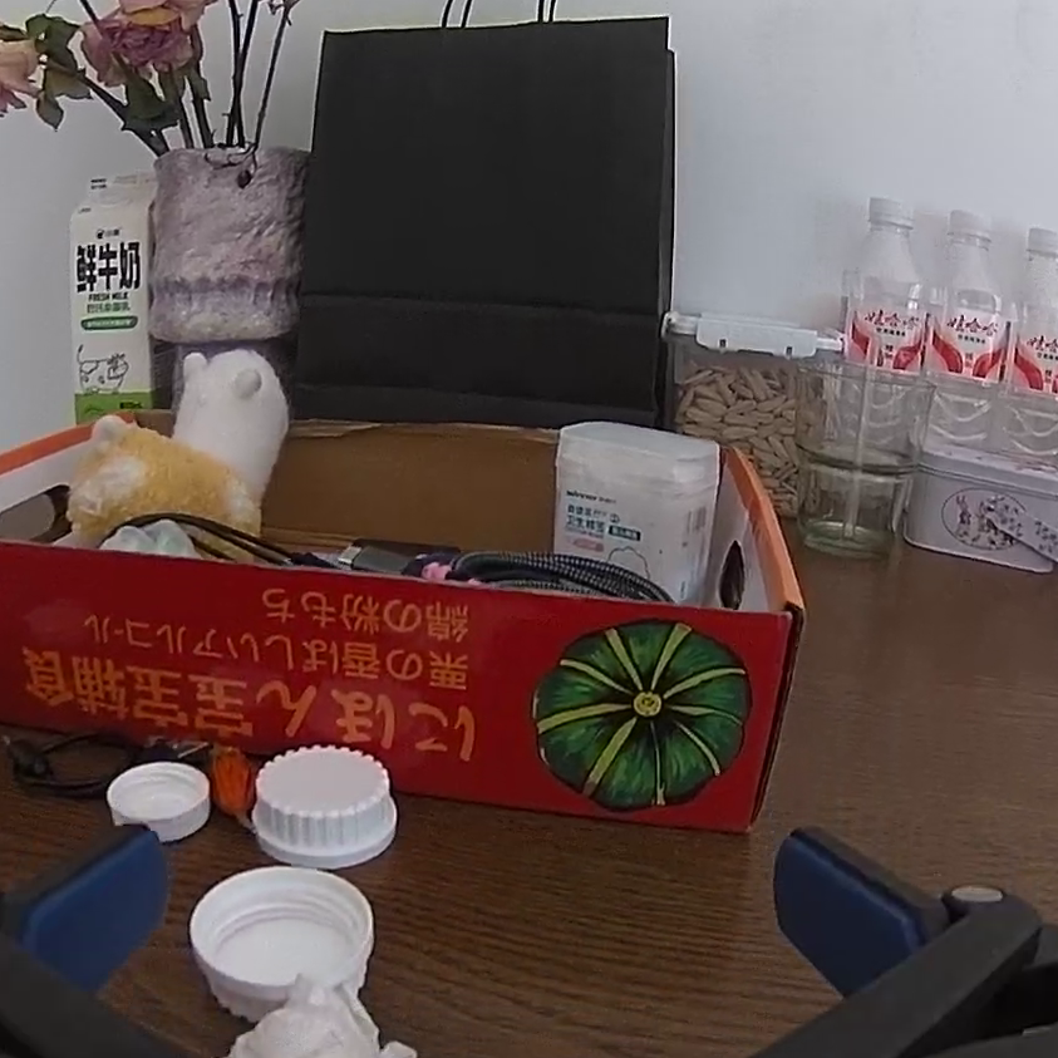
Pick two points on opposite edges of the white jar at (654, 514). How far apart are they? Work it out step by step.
Actual size ≈ 6.4 cm
Endpoints: (558, 501), (712, 522)
Size in the image = √((712 − 558)² + (522 − 501)²) = 155 px
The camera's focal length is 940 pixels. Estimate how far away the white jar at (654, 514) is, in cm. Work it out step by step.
Depth = focal length × actual size ÷ size in the image = 940 × 6.4 ÷ 155 = 38.8 cm
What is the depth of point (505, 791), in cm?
26.8
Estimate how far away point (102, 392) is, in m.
0.71
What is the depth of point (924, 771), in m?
0.29
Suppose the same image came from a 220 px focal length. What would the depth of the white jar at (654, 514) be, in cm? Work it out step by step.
Depth = focal length × actual size ÷ size in the image = 220 × 6.4 ÷ 155 = 9.1 cm
